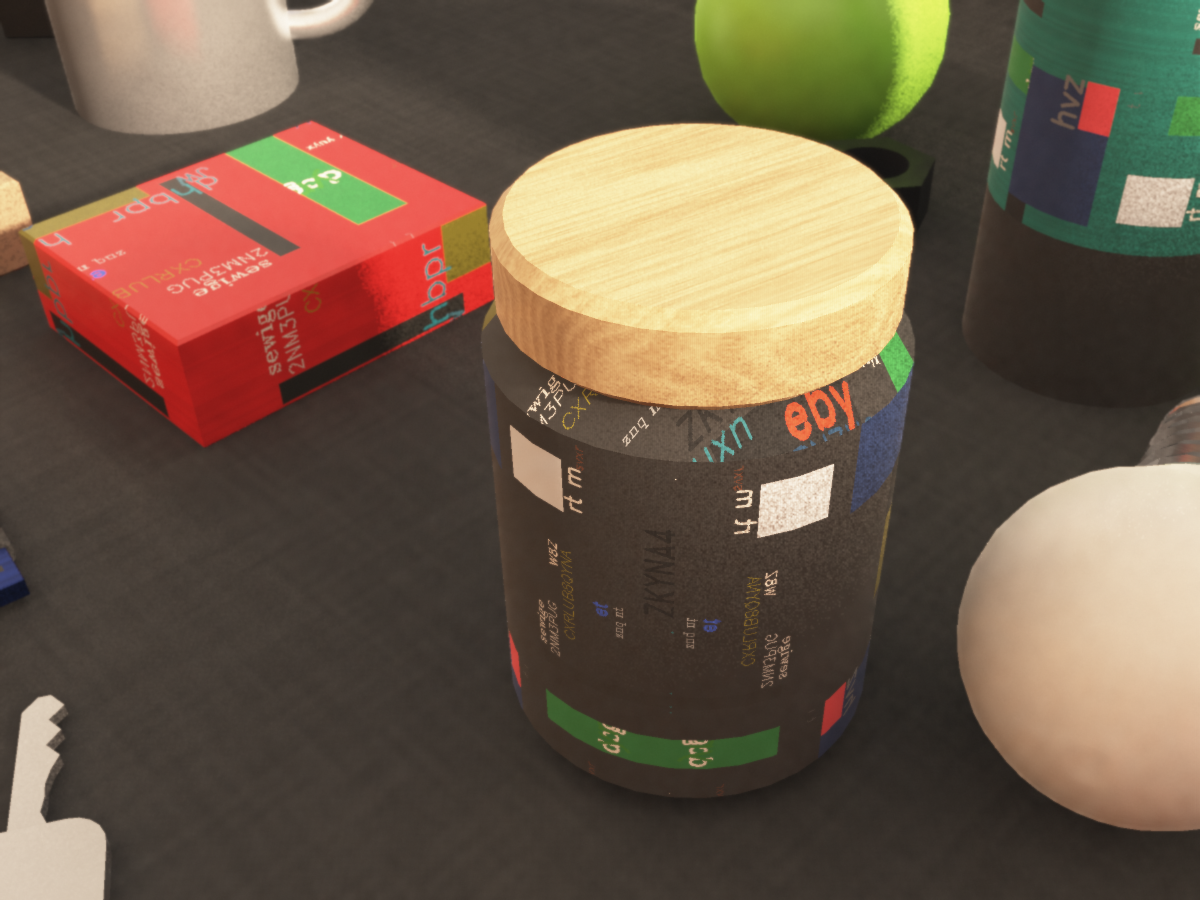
| the jar located at (695, 446) distance from the box located at (260, 275) | 16 centimetres |
| depth diff the surface at (290, 278) - the surface at (509, 236) | 12 centimetres |
| closer: the jar located at (695, 446) or the surface at (572, 46) | The jar located at (695, 446) |
| the surface at (436, 286) vs the surface at (423, 720) nearer camera | The surface at (423, 720) |
| the box located at (260, 275) depth (from camera) | 30 centimetres |
| the surface at (1052, 102) depth value | 27 centimetres |
